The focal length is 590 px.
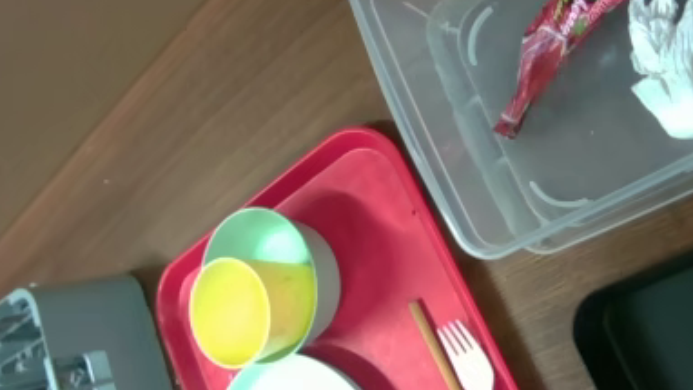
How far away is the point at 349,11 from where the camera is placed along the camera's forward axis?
18.41 inches

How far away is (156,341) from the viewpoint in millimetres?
596

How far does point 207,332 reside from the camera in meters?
0.424

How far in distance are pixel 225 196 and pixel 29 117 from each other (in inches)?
8.61

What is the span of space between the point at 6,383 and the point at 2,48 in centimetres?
37.8

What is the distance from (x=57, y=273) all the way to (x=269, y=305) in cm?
41.8

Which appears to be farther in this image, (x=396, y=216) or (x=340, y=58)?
(x=340, y=58)

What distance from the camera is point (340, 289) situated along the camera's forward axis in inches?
17.99

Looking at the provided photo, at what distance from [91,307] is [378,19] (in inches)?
16.35

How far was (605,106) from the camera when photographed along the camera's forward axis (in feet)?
1.137

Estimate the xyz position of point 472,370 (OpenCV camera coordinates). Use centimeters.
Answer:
(8.5, 11.9, 38.4)

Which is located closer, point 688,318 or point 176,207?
point 688,318

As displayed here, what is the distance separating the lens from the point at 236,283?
1.389ft

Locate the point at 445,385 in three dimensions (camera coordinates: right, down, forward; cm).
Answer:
(7.0, 13.4, 40.1)

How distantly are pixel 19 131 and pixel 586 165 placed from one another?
0.539m

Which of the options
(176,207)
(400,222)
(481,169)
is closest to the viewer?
(481,169)

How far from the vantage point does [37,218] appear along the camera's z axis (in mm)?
726

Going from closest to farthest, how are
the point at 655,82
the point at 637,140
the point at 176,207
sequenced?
1. the point at 655,82
2. the point at 637,140
3. the point at 176,207

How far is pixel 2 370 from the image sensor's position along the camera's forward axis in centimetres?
68.1

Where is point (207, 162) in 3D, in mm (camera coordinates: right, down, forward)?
(-124, -29, 557)

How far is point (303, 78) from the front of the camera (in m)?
0.494

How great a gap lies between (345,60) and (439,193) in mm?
203
